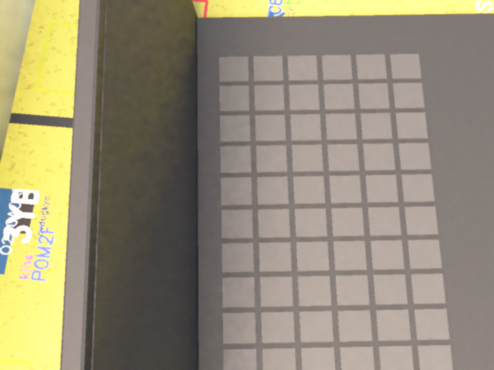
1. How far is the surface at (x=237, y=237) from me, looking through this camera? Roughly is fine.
Around 61 cm
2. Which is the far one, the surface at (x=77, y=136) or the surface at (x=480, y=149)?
The surface at (x=480, y=149)
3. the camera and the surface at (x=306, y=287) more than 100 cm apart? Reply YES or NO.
NO
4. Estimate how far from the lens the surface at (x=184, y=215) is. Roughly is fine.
Around 57 cm
